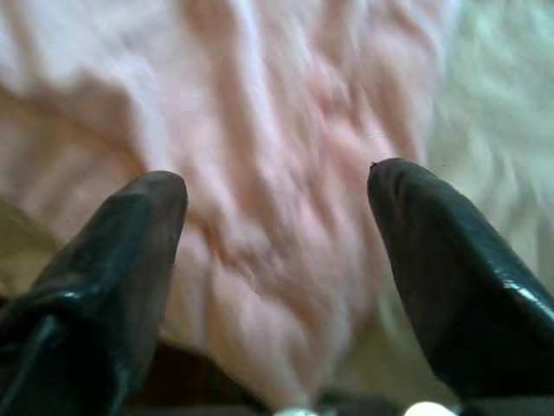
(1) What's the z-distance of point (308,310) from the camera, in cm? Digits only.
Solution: 14.0
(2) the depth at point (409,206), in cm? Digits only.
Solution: 7.6
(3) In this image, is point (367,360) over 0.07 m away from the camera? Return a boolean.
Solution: true
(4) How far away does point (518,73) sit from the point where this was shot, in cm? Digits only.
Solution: 16.4
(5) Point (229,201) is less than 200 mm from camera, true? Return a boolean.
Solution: true
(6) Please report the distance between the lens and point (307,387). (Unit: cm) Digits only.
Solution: 14.0
